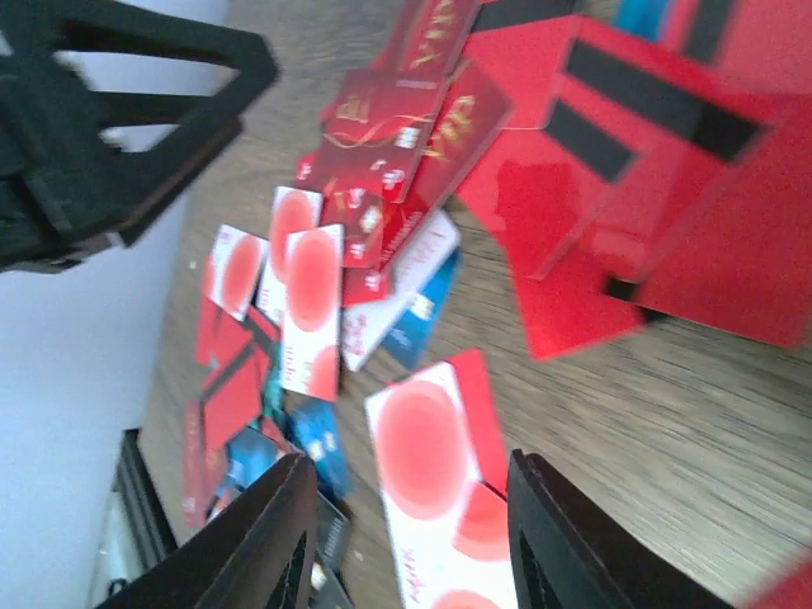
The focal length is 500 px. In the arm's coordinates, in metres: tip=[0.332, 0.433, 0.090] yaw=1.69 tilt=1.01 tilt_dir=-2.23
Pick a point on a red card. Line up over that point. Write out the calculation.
Red card: pixel (475, 111)
Going straight down, the gripper lands at: (600, 457)
Gap right in the picture ≈ -0.034 m
Gap up in the picture ≈ 0.121 m
Picture right, in the arm's axes = (cos(yaw), sin(yaw)) = (cos(1.69), sin(1.69)) = (-0.119, 0.993)
Picture up, in the arm's axes = (-sin(yaw), cos(yaw)) = (-0.993, -0.119)
Move = gap right * picture right + gap up * picture up = -0.034 * (-0.119, 0.993) + 0.121 * (-0.993, -0.119) = (-0.116, -0.048) m
Target = tip + move = (0.332, 0.433) + (-0.116, -0.048) = (0.216, 0.385) m
Length of the move = sqrt((-0.116)^2 + (-0.048)^2) = 0.126 m
Lined up already (within 0.02 m)? 0.126 >= 0.02, so no
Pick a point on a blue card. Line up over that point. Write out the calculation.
Blue card: pixel (407, 339)
Going straight down, the gripper lands at: (600, 457)
Gap right in the picture ≈ -0.080 m
Gap up in the picture ≈ 0.041 m
Picture right, in the arm's axes = (cos(yaw), sin(yaw)) = (cos(1.69), sin(1.69)) = (-0.119, 0.993)
Picture up, in the arm's axes = (-sin(yaw), cos(yaw)) = (-0.993, -0.119)
Move = gap right * picture right + gap up * picture up = -0.080 * (-0.119, 0.993) + 0.041 * (-0.993, -0.119) = (-0.031, -0.084) m
Target = tip + move = (0.332, 0.433) + (-0.031, -0.084) = (0.301, 0.349) m
Length of the move = sqrt((-0.031)^2 + (-0.084)^2) = 0.090 m
Lined up already (within 0.02 m)? 0.090 >= 0.02, so no
